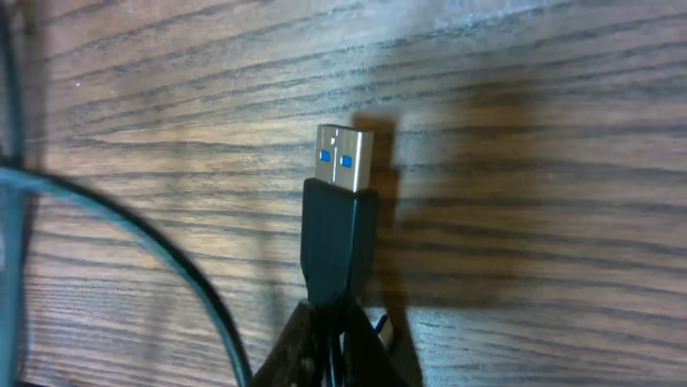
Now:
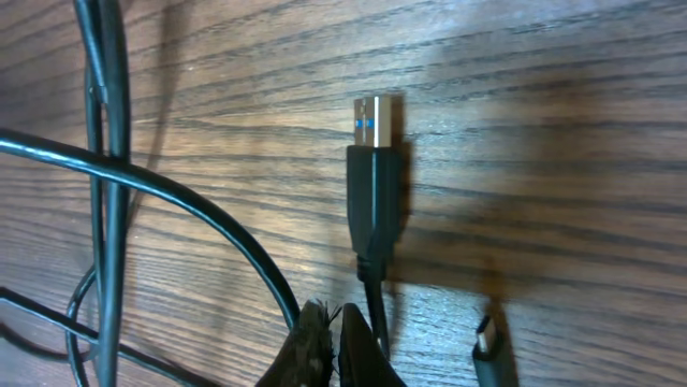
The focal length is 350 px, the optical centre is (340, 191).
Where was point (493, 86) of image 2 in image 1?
[370, 98]
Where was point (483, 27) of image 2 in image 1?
[356, 43]
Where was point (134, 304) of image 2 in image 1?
[37, 340]
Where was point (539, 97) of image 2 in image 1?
[410, 107]
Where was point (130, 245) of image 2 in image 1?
[28, 276]
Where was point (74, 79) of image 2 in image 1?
out of view
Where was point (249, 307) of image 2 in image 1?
[165, 329]
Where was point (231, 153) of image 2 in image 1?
[129, 171]
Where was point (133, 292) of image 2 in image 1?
[34, 327]
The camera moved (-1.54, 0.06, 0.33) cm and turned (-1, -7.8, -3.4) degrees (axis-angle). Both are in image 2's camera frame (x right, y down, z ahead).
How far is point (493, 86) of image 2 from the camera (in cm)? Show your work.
Same point in image 1: (370, 98)
Lens distortion: small
Corrected for the turn = (370, 98) rotated by (1, 7.8, 3.4) degrees = (425, 93)
Disparity in x = 425 - 493 = -68 px
Pixels from centre = 425 - 340 = 85 px
Depth = (focal length * move right - pixels from centre * move ahead) / disparity = (350 * (-1.54) - 85 * 0.33) / (-68) = (-539 - 28.05) / (-68) = -567.05 / (-68) = 8.3 cm
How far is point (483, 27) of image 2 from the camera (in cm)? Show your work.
Same point in image 1: (356, 43)
Lens distortion: small
Corrected for the turn = (356, 43) rotated by (1, 7.8, 3.4) degrees = (414, 36)
Disparity in x = 414 - 483 = -69 px
Pixels from centre = 414 - 340 = 74 px
Depth = (focal length * move right - pixels from centre * move ahead) / disparity = (350 * (-1.54) - 74 * 0.33) / (-69) = (-539 - 24.42) / (-69) = -563.42 / (-69) = 8.2 cm
